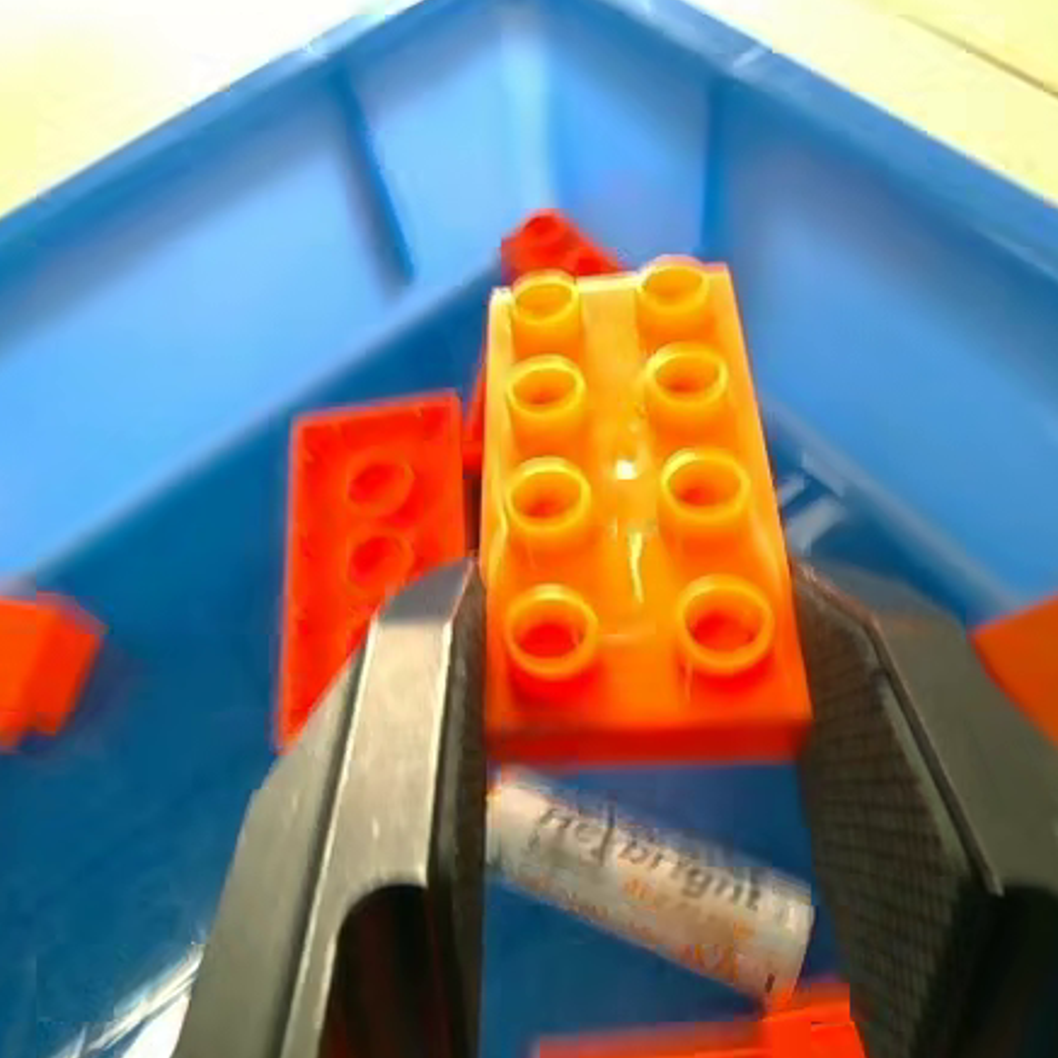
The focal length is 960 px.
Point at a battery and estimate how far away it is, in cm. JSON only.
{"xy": [645, 877], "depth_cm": 12.6}
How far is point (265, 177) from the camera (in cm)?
16.7
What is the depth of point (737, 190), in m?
0.142
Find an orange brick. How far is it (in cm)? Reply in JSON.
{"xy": [640, 507], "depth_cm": 9.6}
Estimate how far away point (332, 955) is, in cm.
5.5
